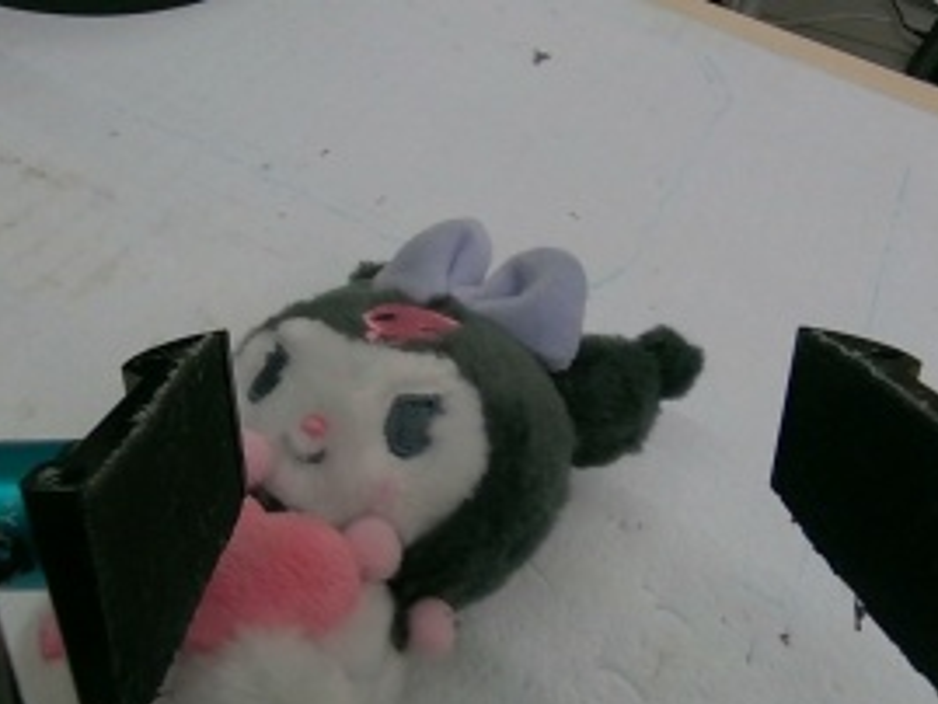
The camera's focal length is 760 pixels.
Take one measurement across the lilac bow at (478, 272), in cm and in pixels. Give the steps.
Actual span ≈ 3.9 cm
Edges: (412, 241), (579, 320)
Apparent span = sqrt((579 - 412)^2 + (320 - 241)^2) = 185 px
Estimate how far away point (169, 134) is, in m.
0.240
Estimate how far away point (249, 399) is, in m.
0.132
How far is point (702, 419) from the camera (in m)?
0.196
